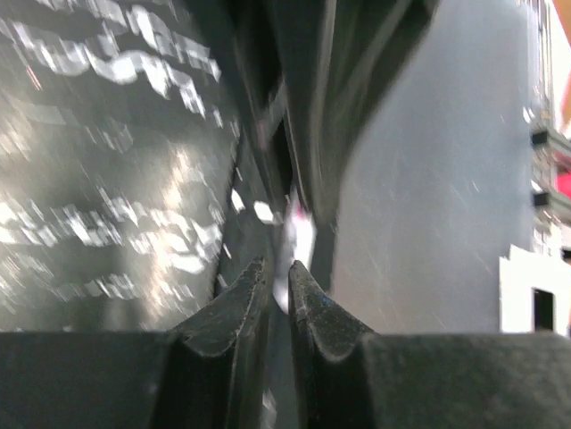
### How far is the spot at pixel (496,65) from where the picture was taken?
0.619 m

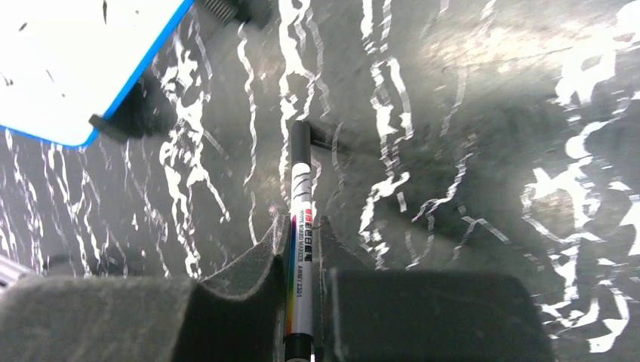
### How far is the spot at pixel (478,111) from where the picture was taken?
0.161 m

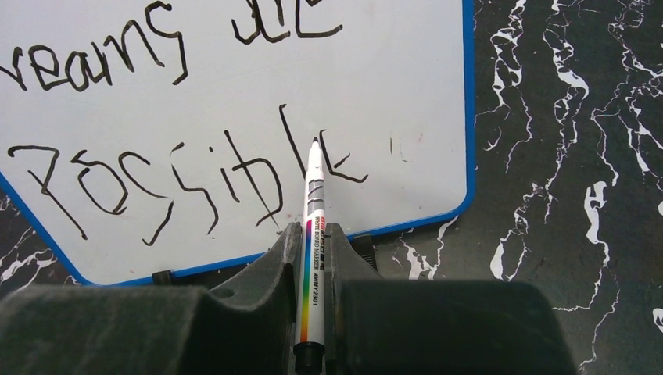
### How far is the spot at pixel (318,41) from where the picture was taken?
0.178 m

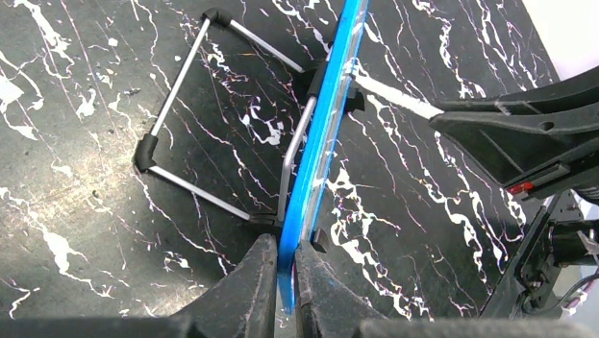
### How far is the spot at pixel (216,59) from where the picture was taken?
0.354 m

